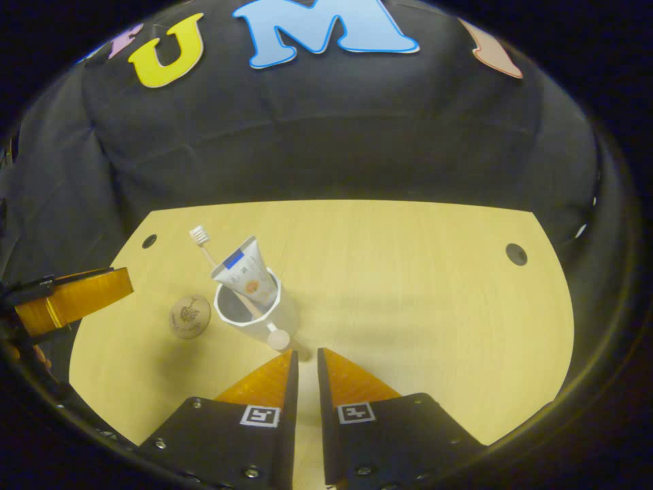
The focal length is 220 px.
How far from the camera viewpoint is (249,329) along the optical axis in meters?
0.19

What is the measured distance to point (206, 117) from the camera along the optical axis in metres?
0.39

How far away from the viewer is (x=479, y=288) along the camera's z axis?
0.881 feet

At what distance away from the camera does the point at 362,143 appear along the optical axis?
422 mm

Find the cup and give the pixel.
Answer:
[249, 309]

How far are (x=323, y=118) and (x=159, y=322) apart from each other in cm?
56.0

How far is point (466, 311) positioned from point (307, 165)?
46.5 cm

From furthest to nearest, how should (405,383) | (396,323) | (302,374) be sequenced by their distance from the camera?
(396,323)
(302,374)
(405,383)

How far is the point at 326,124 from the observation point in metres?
0.40

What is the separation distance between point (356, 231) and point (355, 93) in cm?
31.8

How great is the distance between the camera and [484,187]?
439mm

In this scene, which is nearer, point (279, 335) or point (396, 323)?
point (279, 335)

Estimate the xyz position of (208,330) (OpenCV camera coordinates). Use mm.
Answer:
(-180, 151, 278)

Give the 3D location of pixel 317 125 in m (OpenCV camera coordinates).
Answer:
(-0.012, -0.290, 0.403)

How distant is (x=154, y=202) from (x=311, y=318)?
0.80 m

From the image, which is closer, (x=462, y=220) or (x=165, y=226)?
(x=462, y=220)

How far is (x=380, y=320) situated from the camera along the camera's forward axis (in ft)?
0.87

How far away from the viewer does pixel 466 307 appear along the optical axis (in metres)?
0.25
